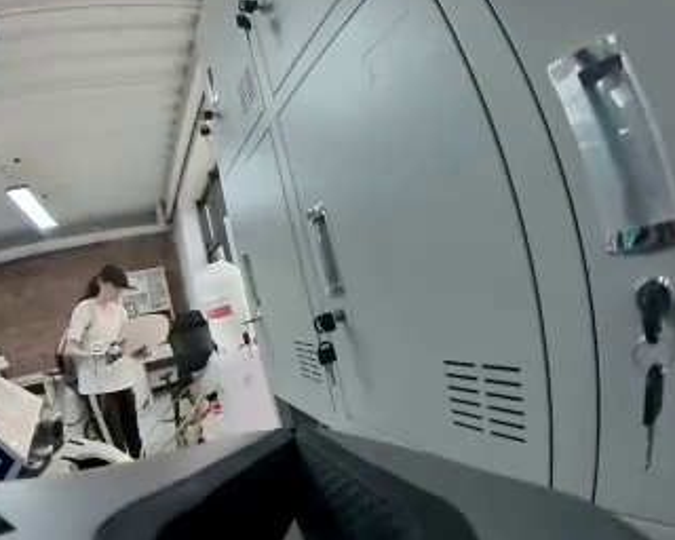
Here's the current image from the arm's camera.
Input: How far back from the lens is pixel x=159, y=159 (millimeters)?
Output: 3166
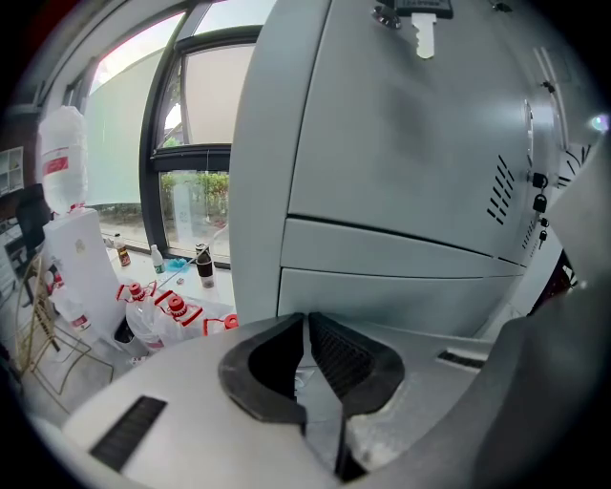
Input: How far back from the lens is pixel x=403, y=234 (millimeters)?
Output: 96
